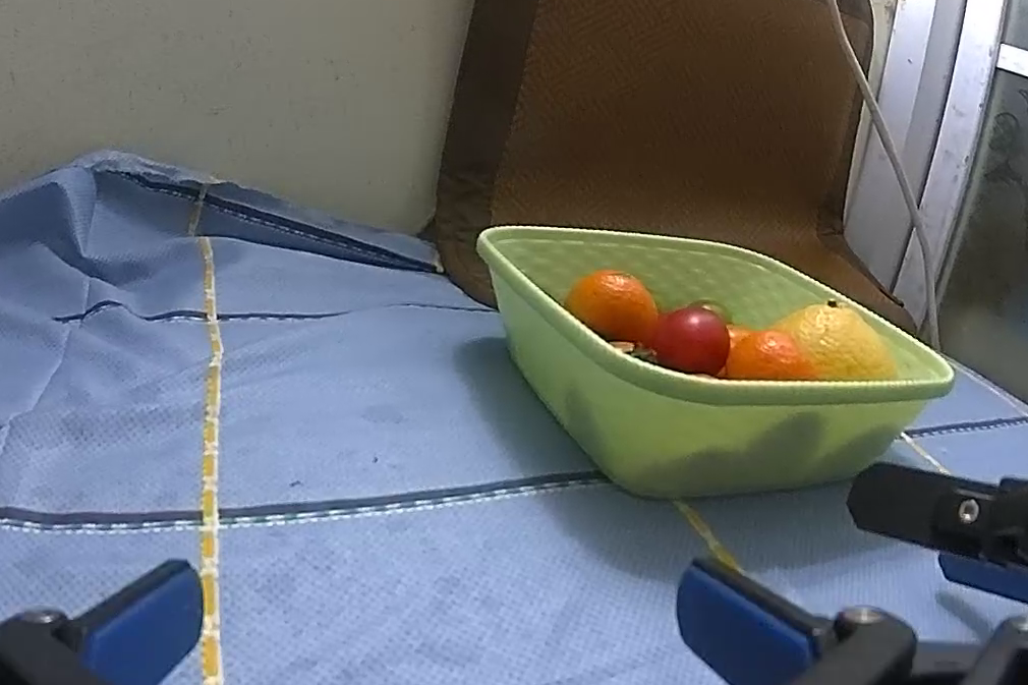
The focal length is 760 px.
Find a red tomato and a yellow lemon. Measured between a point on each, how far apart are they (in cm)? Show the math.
Red tomato: pixel (691, 339), depth ≈ 25.7 cm
Yellow lemon: pixel (844, 344), depth ≈ 26.0 cm
Difference in the image plane ≈ 6.5 cm
Depth difference = 26.0 - 25.7 = 0.3 cm
Distance = √(difference in the image plane² + depth difference²) = √(6.5² + 0.3²) = 6.5 cm
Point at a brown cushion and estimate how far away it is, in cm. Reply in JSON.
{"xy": [655, 90], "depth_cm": 47.9}
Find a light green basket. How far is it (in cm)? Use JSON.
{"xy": [696, 446], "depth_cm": 23.3}
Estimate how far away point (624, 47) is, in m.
0.455
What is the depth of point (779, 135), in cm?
53.6
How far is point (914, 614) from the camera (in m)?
0.207
